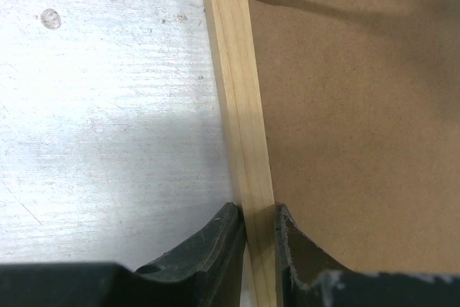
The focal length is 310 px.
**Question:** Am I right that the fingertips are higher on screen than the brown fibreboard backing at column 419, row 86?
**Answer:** no

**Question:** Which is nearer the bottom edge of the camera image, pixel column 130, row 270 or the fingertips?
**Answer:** pixel column 130, row 270

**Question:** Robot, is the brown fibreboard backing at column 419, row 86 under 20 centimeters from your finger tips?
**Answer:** yes

